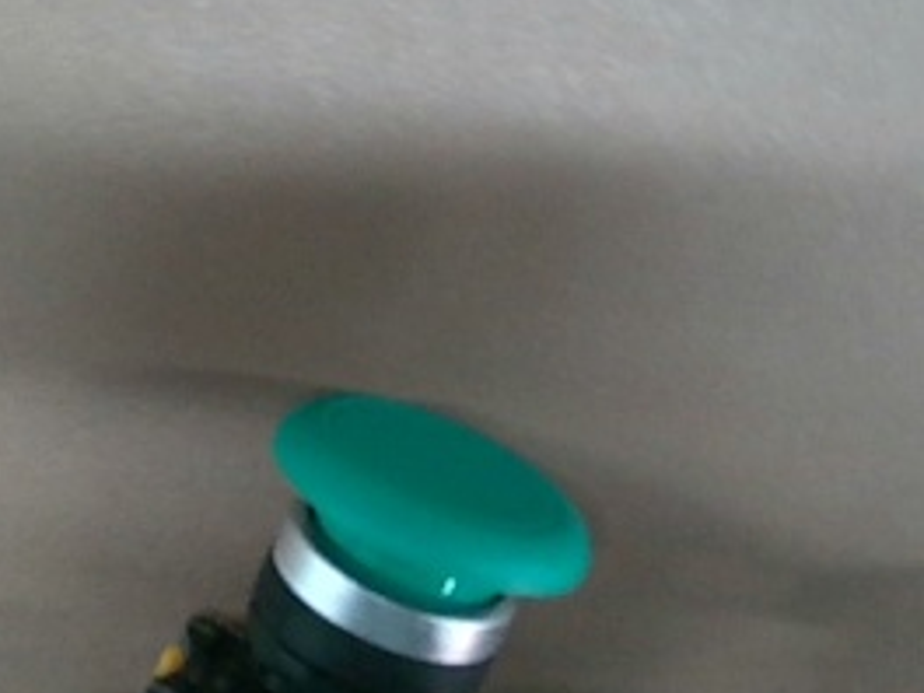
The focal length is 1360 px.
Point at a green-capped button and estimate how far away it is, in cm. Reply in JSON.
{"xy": [428, 512], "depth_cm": 14.9}
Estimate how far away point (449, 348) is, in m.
0.173
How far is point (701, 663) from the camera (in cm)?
17.9
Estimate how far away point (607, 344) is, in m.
0.171
